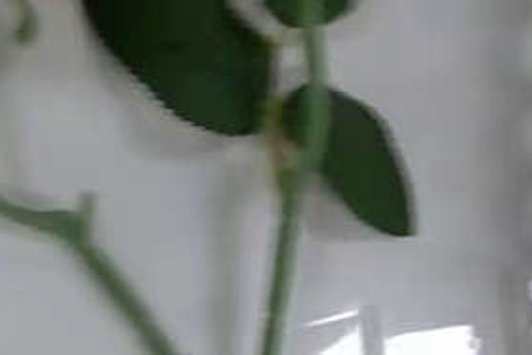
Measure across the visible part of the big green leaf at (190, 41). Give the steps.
True span ≈ 3.0 cm
Endpoints: (147, 85), (228, 4)
Span in pixels = √((228 - 147)² + (85 - 4)²) = 115 px
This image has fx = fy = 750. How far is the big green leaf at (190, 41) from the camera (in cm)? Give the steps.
Distance from the camera = focal length × true span / span in pixels = 750 × 3.0 / 115 = 19.6 cm
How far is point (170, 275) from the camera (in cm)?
22.3
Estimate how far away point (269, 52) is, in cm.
20.6
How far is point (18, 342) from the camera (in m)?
0.223
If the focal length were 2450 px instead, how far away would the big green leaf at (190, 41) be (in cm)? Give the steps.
Distance from the camera = focal length × true span / span in pixels = 2450 × 3.0 / 115 = 63.9 cm
